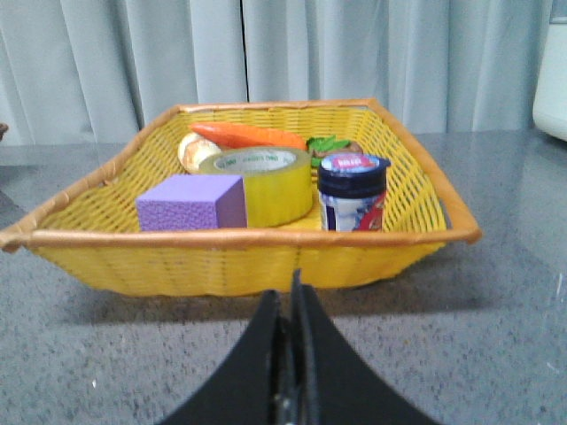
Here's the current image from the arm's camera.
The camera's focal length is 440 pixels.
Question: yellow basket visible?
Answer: yes

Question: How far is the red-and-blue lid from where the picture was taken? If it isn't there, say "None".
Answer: ~28.2 cm

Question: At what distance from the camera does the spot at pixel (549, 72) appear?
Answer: ~61.6 cm

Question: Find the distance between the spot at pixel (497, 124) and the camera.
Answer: ~73.1 cm

